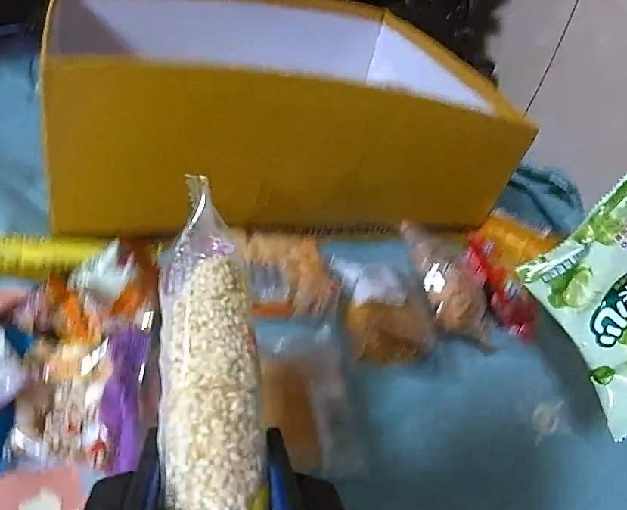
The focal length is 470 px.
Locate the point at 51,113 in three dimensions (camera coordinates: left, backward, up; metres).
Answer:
(0.114, -0.180, 0.069)

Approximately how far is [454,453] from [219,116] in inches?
8.47

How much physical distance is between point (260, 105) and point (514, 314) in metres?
0.22

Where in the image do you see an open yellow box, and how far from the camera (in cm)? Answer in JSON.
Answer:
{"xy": [273, 143], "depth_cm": 24.3}

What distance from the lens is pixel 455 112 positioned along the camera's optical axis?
273mm

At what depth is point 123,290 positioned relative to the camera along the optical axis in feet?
0.66

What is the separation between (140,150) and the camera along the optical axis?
0.21m

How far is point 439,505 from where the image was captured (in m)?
0.21

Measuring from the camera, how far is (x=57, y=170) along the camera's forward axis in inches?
7.97

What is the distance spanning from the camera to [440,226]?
0.36 meters

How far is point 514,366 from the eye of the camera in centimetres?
30.0

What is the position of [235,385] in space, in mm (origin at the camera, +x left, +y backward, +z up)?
(18, -108, -31)

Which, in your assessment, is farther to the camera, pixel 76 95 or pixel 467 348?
pixel 467 348

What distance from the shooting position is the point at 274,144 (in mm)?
243

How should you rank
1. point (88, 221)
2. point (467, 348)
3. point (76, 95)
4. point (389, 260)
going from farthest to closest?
point (389, 260) > point (467, 348) > point (88, 221) > point (76, 95)

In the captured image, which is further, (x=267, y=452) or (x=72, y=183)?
(x=72, y=183)

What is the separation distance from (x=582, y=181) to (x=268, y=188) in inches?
15.82

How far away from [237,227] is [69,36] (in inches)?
9.93
